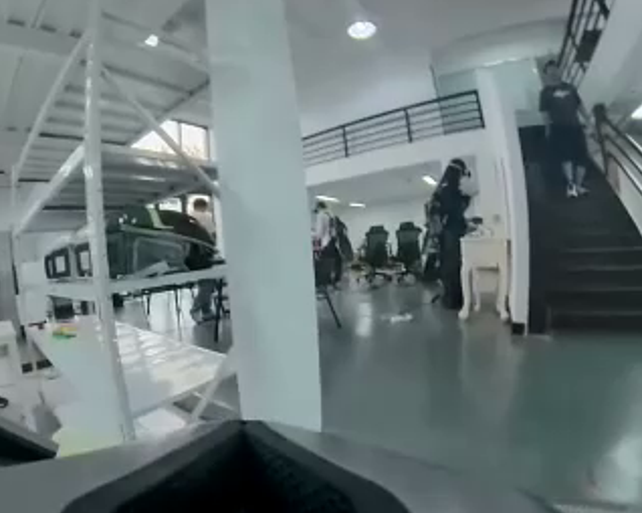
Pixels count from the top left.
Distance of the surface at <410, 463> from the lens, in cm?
7 centimeters.

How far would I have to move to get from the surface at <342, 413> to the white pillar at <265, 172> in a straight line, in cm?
132 centimeters.

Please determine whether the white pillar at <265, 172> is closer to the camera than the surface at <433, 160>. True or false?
True.

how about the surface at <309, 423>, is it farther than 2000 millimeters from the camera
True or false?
False.

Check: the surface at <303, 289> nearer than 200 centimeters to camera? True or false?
True.

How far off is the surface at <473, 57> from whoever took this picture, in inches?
201 inches.

